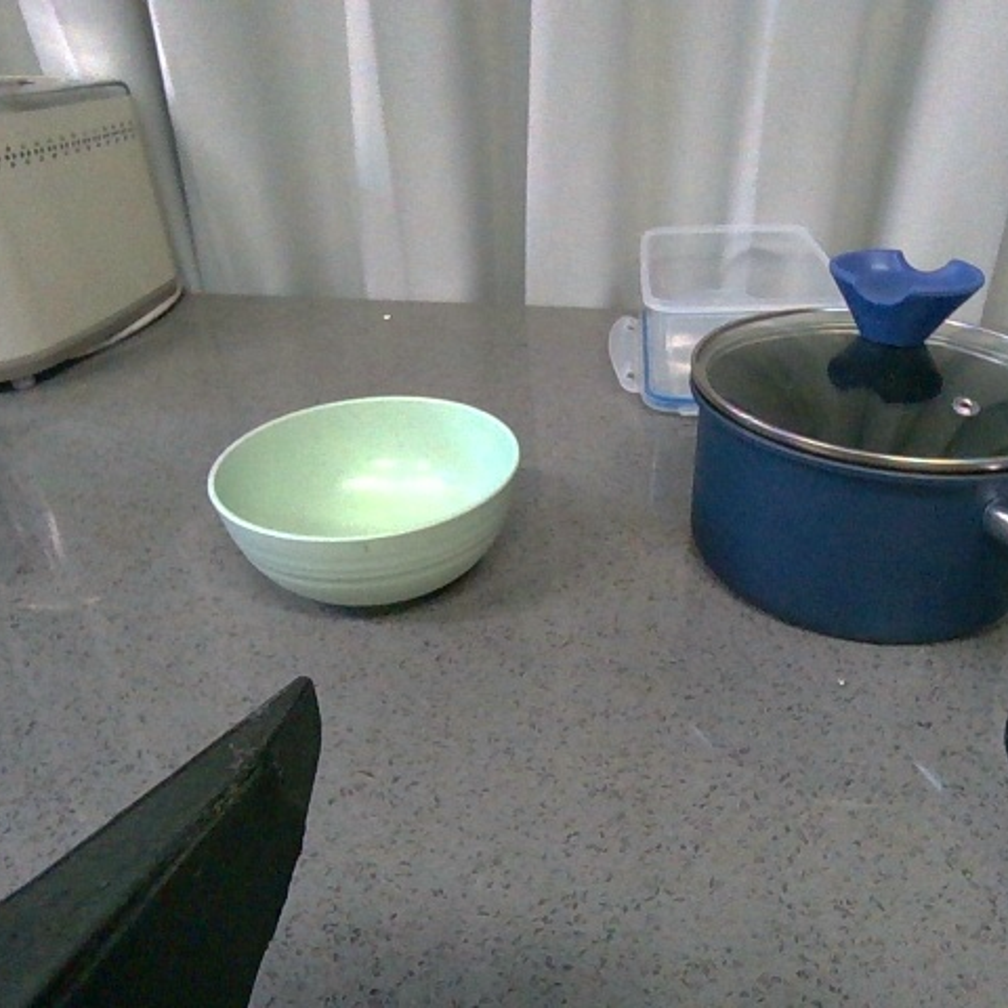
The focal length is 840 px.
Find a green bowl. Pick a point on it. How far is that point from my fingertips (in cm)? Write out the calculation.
Where the fingertips would meet: pixel (644, 702), depth ≈ 10.0 cm
Green bowl: pixel (360, 502), depth ≈ 41.5 cm
Ahead = object depth - fingertip depth = 41.5 - 10.0 = 31.5 cm
Right of the fingertips ≈ -11.6 cm
Down from the fingertips ≈ -2.8 cm
Straight-line distance = √(ahead² + right² + down²) = √(31.5² + (-11.6)² + (-2.8)²) = 33.7 cm
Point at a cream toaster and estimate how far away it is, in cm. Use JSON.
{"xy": [38, 250], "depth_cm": 56.2}
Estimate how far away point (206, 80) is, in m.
0.66
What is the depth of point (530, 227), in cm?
70.5
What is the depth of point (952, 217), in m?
0.65
